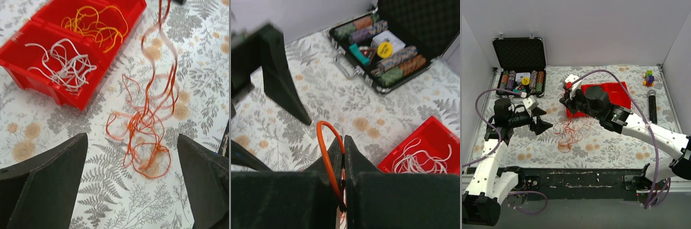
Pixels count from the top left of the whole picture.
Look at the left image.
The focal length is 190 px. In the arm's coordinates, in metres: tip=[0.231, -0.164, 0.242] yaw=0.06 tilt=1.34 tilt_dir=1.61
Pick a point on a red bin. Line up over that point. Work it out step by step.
Red bin: at (14, 57)
Going straight down, the gripper lands at: (120, 179)
Error right in the image ≈ -0.222 m
Error up in the image ≈ 0.213 m
Image right, in the arm's axes = (cos(yaw), sin(yaw)) = (cos(0.06), sin(0.06)) = (0.998, 0.060)
Image up, in the arm's axes = (-sin(yaw), cos(yaw)) = (-0.060, 0.998)
Move = error right × image right + error up × image up = -0.222 × (0.998, 0.060) + 0.213 × (-0.060, 0.998) = (-0.234, 0.199) m
New position = tip + move = (0.231, -0.164) + (-0.234, 0.199) = (-0.003, 0.035) m
Length of the move = √((-0.234)² + 0.199²) = 0.307 m
Already lined up (within 0.02 m)? 0.307 ≥ 0.02, so no
